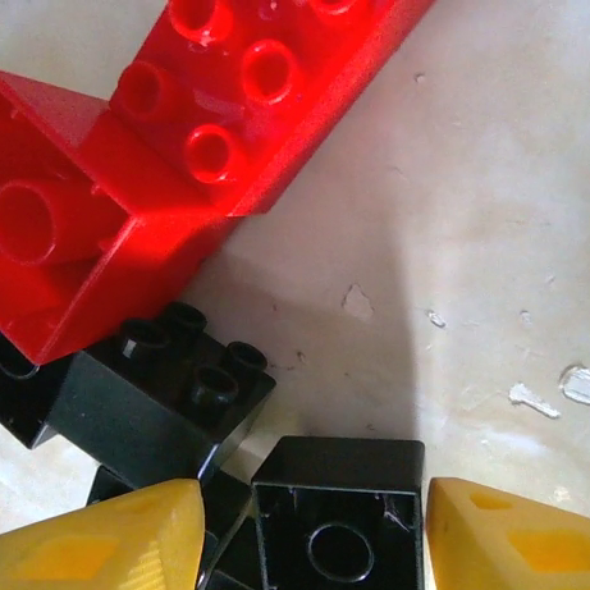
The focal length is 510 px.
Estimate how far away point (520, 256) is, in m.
0.096
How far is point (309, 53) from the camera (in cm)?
7.8
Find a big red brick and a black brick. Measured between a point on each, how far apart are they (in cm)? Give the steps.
Big red brick: at (159, 141), depth ≈ 8.8 cm
Black brick: at (338, 544), depth ≈ 9.9 cm
Offset in the image plane ≈ 8.2 cm
Depth offset = 9.9 − 8.8 = 1.1 cm
Distance = √(offset in the image plane² + depth offset²) = √(8.2² + 1.1²) = 8.3 cm
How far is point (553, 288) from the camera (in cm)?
9.6
